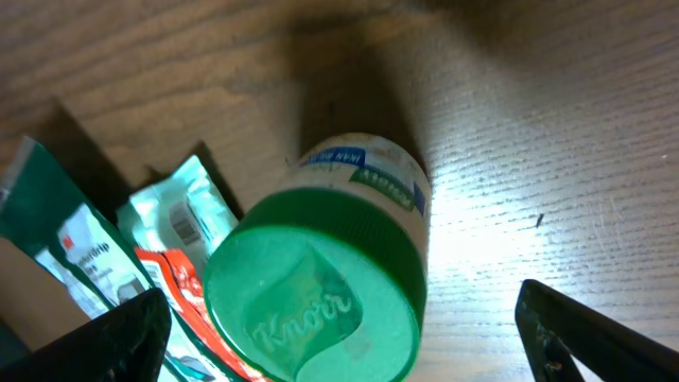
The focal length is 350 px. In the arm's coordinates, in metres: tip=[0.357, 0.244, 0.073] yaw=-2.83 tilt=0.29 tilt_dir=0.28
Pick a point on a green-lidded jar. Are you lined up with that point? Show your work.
Green-lidded jar: at (316, 271)
Spot straight below the gripper: (335, 315)
Error right in the picture ≈ -0.005 m
Error up in the picture ≈ 0.015 m
Picture right, in the arm's axes = (cos(yaw), sin(yaw)) = (cos(-2.83), sin(-2.83)) = (-0.952, -0.307)
Picture up, in the arm's axes = (-sin(yaw), cos(yaw)) = (0.307, -0.952)
Move = error right · picture right + error up · picture up = -0.005 · (-0.952, -0.307) + 0.015 · (0.307, -0.952) = (0.009, -0.013) m
New position = tip + move = (0.357, 0.244) + (0.009, -0.013) = (0.366, 0.231) m
Distance to move = √(0.009² + (-0.013)²) = 0.016 m
Lined up (within 0.02 m)? 0.016 < 0.02, so yes
